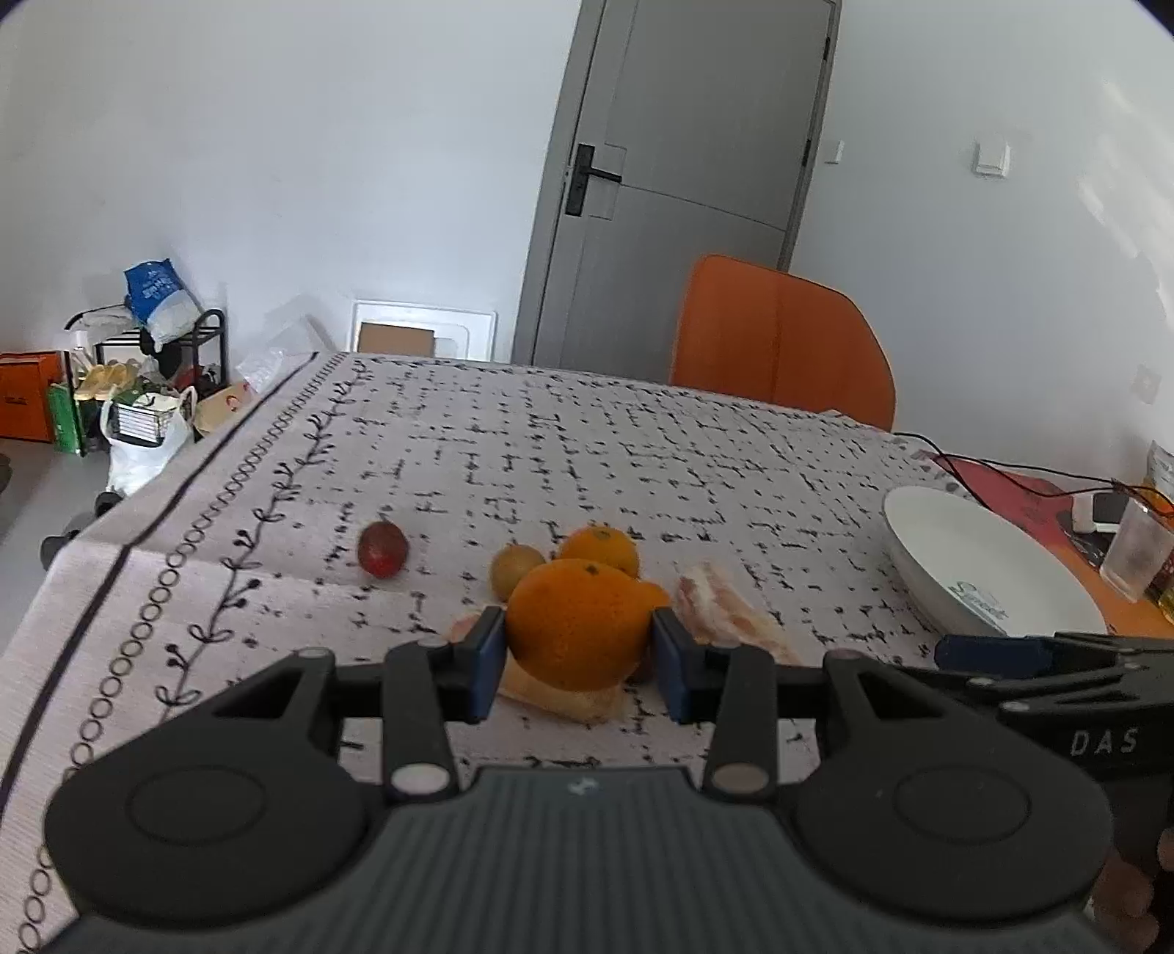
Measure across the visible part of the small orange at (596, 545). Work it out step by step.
Actual size ≈ 3.4 cm
Edges: (566, 538), (638, 556)
Apparent size = √((638 - 566)² + (556 - 538)²) = 74 px
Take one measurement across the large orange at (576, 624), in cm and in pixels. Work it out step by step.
Actual size ≈ 3.6 cm
Edges: (568, 690), (585, 560)
Apparent size = √((585 - 568)² + (690 - 560)²) = 131 px
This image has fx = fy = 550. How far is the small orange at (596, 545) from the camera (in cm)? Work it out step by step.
Distance = focal length · actual size / apparent size = 550 · 3.4 / 74 = 25.3 cm
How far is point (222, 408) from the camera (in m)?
1.446
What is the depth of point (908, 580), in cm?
28.0
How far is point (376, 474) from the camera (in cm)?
31.0
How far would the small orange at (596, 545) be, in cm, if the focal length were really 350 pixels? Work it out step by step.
Distance = focal length · actual size / apparent size = 350 · 3.4 / 74 = 16.1 cm
